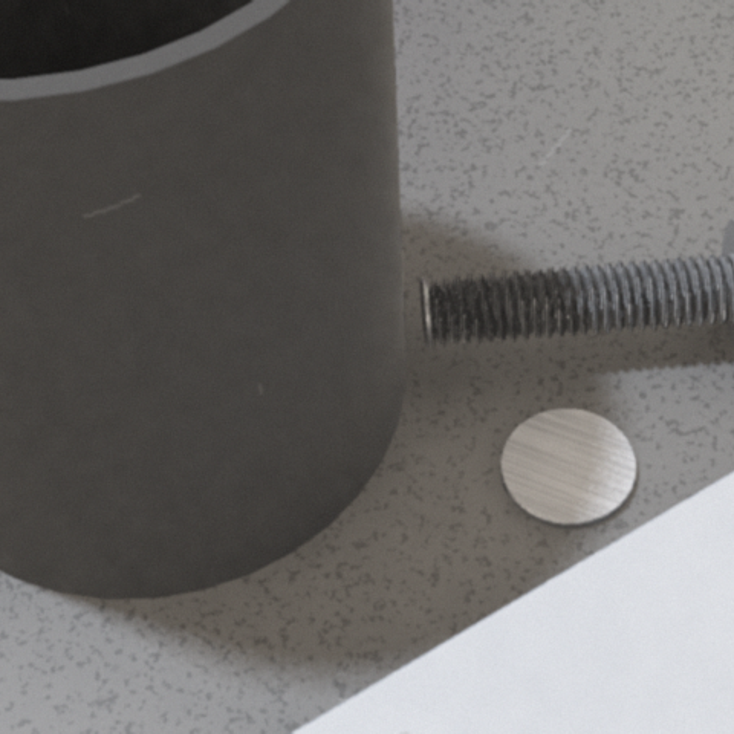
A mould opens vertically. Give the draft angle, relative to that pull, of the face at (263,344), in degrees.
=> About 0°.
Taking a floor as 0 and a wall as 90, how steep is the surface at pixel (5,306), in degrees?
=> About 90°.
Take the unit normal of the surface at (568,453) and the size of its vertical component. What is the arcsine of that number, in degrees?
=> About 90°.
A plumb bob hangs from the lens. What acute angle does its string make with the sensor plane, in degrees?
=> About 55°.
